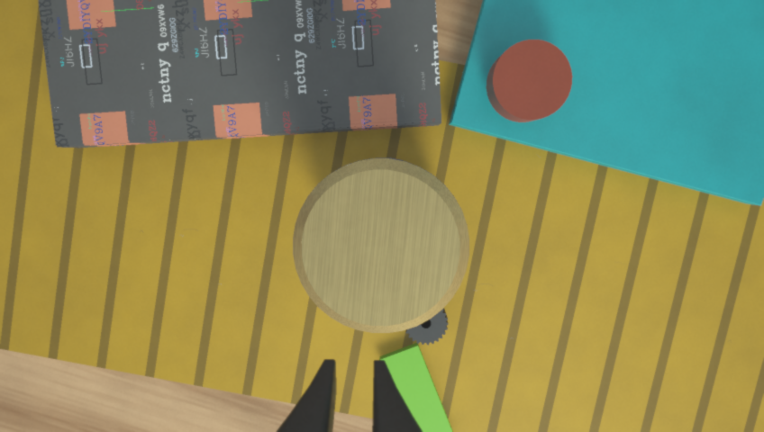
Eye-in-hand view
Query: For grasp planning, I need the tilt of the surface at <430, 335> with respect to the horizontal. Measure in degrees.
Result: 0
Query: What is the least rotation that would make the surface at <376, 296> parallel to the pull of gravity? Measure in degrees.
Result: 90
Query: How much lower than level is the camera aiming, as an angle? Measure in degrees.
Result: 84
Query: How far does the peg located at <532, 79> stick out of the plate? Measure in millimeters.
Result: 21
